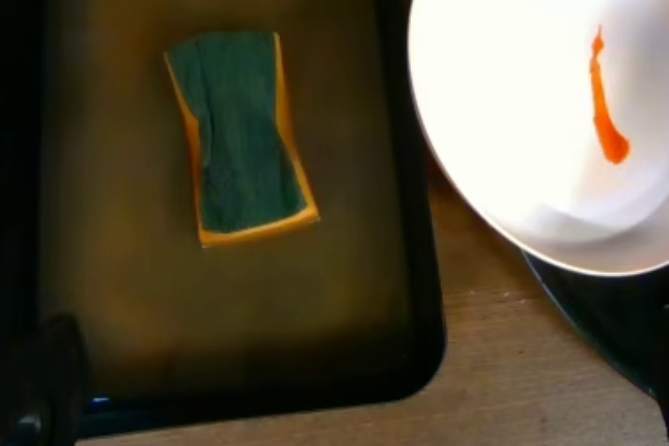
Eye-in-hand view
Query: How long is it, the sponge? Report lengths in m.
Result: 0.097 m
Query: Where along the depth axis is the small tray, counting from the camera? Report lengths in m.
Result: 0.266 m
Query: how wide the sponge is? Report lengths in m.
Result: 0.047 m
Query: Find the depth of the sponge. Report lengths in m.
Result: 0.262 m
